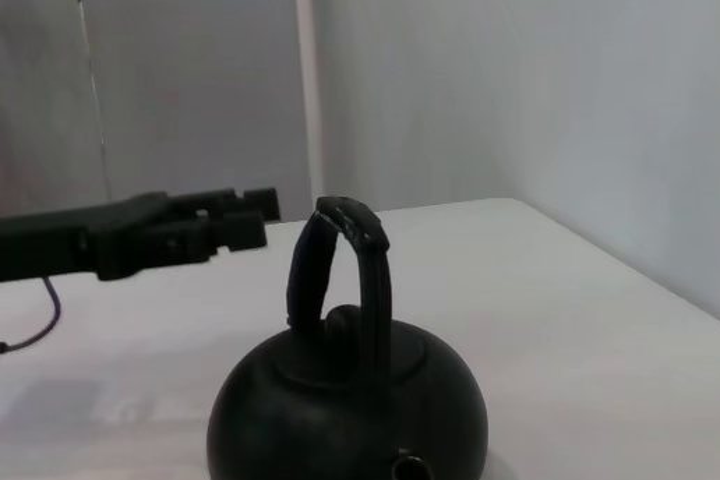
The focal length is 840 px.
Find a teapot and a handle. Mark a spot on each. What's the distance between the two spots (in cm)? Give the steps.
Teapot: pixel (349, 423), depth ≈ 34.7 cm
Handle: pixel (376, 290), depth ≈ 34.4 cm
Offset across the image ≈ 5.6 cm
Depth offset = 34.7 - 34.4 = 0.3 cm
Total distance = sqrt(offset across the image^2 + depth offset^2) = sqrt(5.6^2 + 0.3^2) = 5.6 cm
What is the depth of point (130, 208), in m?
0.449
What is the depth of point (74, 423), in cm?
48.3
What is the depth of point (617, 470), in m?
0.435
